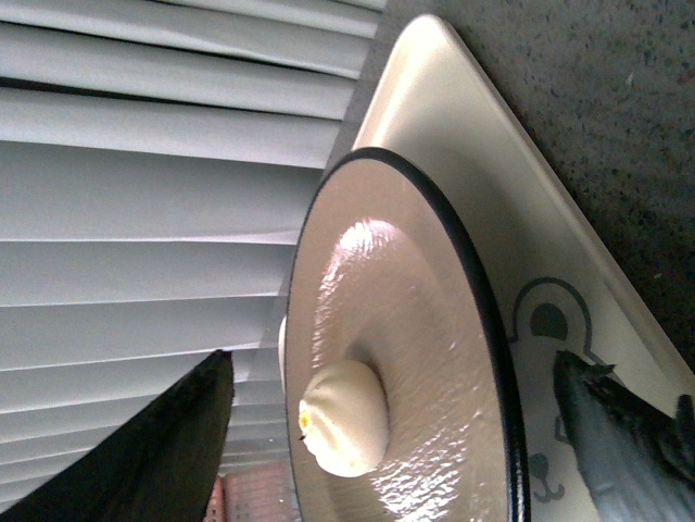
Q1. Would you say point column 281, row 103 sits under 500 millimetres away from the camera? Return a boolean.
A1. true

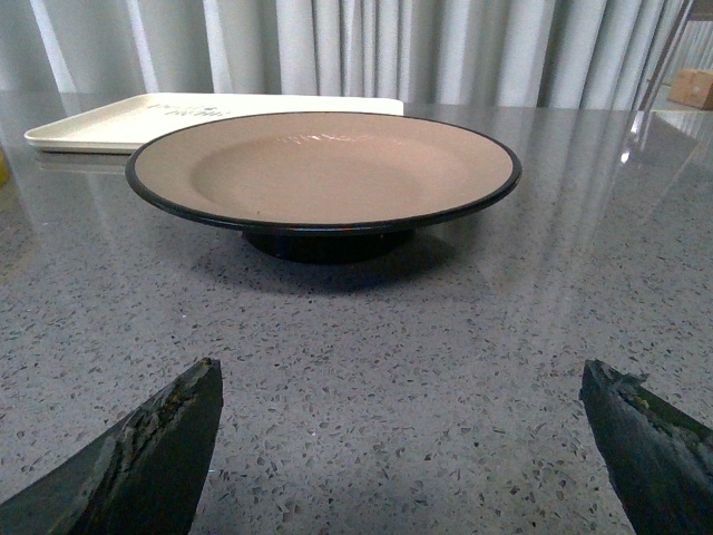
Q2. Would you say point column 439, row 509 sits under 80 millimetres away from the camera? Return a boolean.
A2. false

